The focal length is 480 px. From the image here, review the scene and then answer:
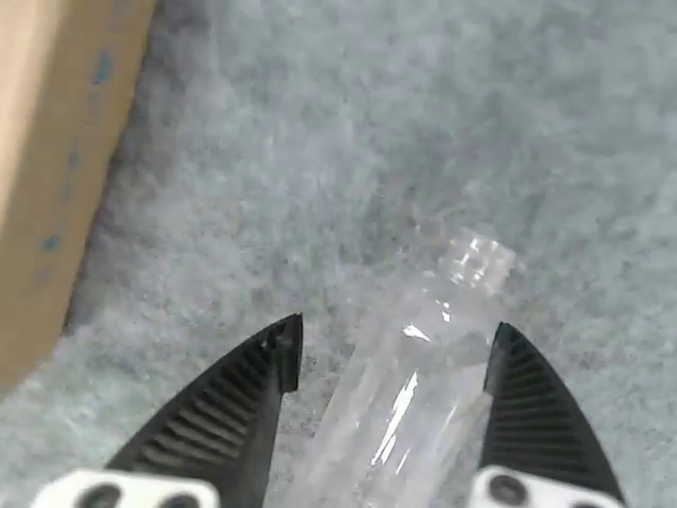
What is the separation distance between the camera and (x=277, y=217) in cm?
15.7

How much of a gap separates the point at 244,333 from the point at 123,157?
7.0cm

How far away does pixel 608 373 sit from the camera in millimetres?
181

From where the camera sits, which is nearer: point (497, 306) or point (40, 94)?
point (40, 94)

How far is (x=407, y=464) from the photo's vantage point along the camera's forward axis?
185mm

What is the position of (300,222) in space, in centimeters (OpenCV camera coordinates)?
(-1.6, -1.1, 15.8)

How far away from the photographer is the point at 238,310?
0.164 m

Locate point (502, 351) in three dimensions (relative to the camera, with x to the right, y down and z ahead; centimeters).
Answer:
(4.0, 2.5, 12.3)

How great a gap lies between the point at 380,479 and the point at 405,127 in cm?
13.2

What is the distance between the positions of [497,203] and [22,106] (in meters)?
0.134

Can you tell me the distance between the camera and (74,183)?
128 mm

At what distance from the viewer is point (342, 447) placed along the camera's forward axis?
7.12 inches

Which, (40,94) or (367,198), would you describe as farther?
(367,198)

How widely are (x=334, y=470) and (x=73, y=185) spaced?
5.27 inches

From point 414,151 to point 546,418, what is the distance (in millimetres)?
91

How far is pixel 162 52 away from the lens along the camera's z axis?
0.143 metres

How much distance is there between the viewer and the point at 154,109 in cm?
14.7

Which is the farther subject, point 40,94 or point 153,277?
point 153,277

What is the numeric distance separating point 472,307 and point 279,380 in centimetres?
8.3

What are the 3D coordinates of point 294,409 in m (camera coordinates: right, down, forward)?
(-0.020, 0.057, 0.175)

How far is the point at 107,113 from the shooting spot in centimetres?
13.3
